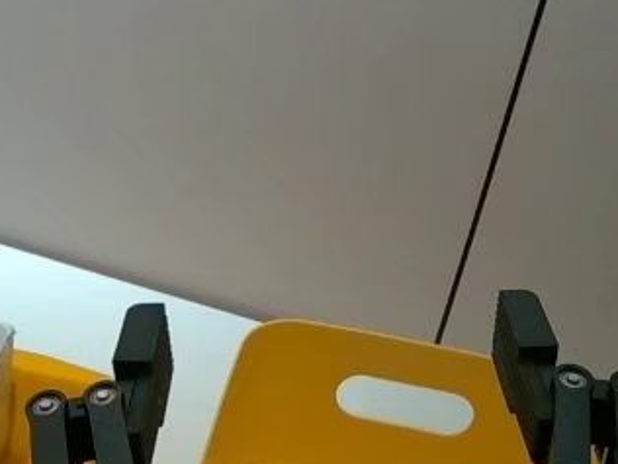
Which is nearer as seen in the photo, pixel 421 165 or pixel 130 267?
pixel 421 165

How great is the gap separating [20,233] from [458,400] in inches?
14.85

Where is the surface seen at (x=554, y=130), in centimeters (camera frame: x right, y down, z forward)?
(15.7, -6.5, 49.2)

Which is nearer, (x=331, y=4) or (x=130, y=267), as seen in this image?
(x=331, y=4)

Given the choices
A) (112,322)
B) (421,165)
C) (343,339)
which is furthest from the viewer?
(112,322)

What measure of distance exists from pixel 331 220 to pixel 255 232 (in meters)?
0.061

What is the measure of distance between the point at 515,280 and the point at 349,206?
131 millimetres

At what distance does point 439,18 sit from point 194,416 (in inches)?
11.96

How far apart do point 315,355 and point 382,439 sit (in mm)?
72

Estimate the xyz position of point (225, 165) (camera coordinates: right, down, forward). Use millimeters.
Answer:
(-61, -49, 562)

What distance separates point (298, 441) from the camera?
0.473 metres

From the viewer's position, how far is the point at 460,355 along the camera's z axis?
0.433 m

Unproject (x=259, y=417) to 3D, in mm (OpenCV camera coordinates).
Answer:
(-29, 109, 457)

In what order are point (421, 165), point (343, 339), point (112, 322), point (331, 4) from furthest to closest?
1. point (112, 322)
2. point (421, 165)
3. point (331, 4)
4. point (343, 339)

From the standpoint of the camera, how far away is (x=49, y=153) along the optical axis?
59.1cm

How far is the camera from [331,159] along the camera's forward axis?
541 millimetres

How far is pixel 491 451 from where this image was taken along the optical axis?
0.466 m

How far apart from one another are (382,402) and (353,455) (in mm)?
91

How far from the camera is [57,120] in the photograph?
57.4 cm

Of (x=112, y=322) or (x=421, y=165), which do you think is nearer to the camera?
(x=421, y=165)

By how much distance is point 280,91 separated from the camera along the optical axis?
0.523 m

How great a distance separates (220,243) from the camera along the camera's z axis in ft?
1.968

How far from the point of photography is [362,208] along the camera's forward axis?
55.6 cm
